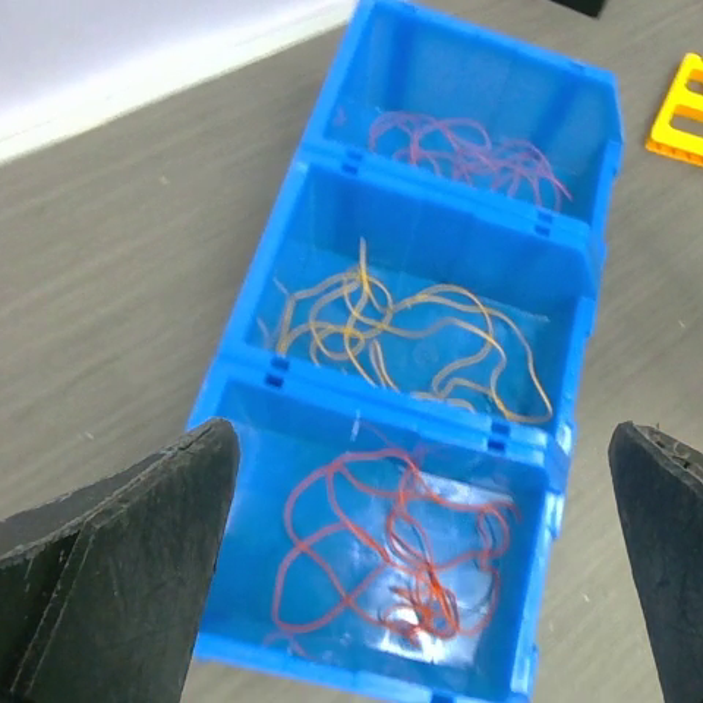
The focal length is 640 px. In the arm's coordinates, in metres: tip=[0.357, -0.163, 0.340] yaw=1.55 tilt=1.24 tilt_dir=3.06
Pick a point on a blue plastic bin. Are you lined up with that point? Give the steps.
Blue plastic bin: pixel (421, 65)
Where the gripper would land if lowered straight down: (357, 540)
Offset right in the picture ≈ 0.028 m
Offset up in the picture ≈ 0.368 m
Picture right, in the arm's axes = (cos(yaw), sin(yaw)) = (cos(1.55), sin(1.55)) = (0.021, 1.000)
Picture up, in the arm's axes = (-sin(yaw), cos(yaw)) = (-1.000, 0.021)
Move = offset right * picture right + offset up * picture up = 0.028 * (0.021, 1.000) + 0.368 * (-1.000, 0.021) = (-0.367, 0.036) m
New position = tip + move = (0.357, -0.163) + (-0.367, 0.036) = (-0.010, -0.127) m
Length of the move = sqrt((-0.367)^2 + 0.036^2) = 0.369 m
Lined up (within 0.02 m)? 0.369 >= 0.02, so no
